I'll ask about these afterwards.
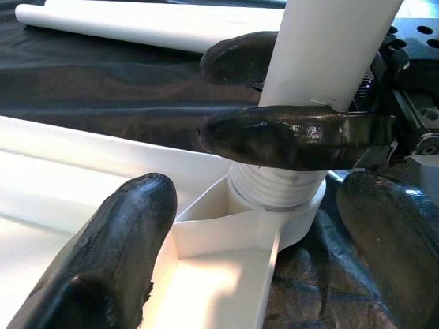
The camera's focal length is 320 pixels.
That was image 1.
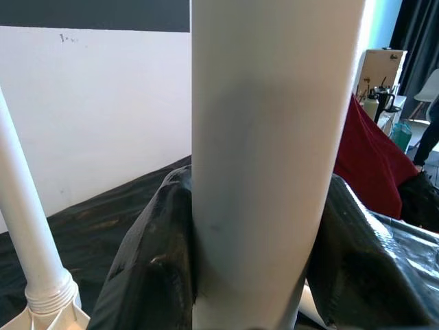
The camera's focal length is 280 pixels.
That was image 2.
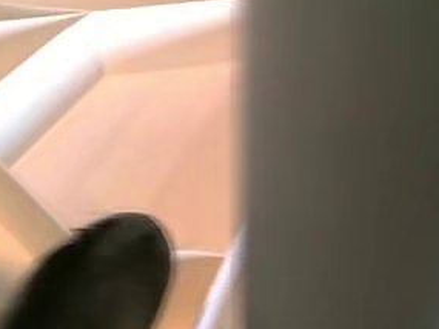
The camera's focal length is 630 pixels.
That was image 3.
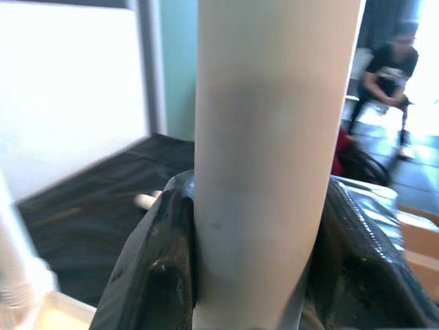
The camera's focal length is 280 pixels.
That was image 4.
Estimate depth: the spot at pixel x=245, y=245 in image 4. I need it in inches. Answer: 2.4 inches
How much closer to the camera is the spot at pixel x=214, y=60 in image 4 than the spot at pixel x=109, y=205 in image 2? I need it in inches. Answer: 26.0 inches
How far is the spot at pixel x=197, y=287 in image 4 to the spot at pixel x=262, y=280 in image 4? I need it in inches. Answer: 0.7 inches
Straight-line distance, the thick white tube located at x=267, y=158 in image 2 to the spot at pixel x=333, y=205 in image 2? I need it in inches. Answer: 0.9 inches
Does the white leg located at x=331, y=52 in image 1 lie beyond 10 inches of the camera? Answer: no
